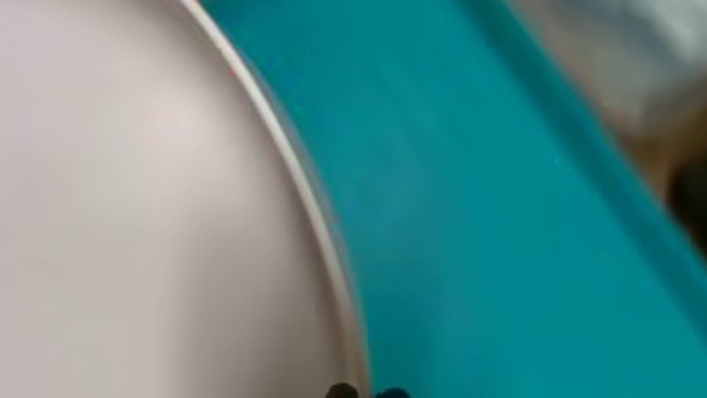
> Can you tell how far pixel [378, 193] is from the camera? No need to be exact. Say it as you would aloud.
twenty-nine centimetres
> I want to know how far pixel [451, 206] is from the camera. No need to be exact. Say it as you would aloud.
twenty-nine centimetres
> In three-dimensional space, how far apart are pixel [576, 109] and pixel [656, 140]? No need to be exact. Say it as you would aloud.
five centimetres
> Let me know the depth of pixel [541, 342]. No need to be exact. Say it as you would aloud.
twenty-seven centimetres
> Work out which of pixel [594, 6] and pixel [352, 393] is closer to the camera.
pixel [352, 393]
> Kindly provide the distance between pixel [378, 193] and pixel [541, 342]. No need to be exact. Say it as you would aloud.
ten centimetres
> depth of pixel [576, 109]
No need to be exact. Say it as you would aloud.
twenty-eight centimetres
